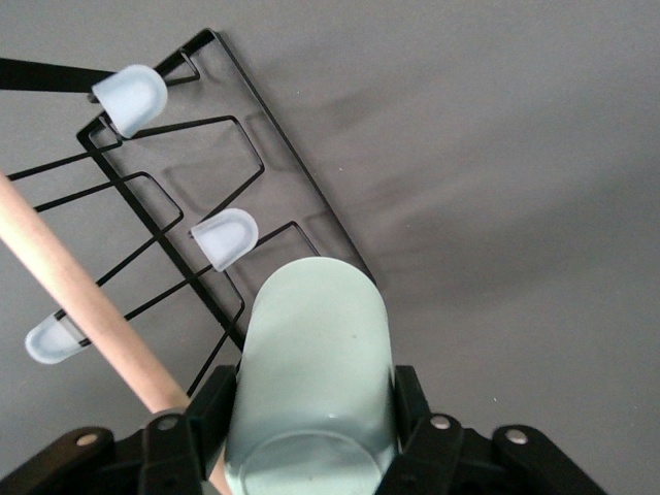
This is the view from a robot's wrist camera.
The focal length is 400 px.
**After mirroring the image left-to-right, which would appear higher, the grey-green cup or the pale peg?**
the pale peg

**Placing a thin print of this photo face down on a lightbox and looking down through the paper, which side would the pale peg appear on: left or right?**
right

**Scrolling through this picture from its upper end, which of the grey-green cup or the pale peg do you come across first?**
the pale peg

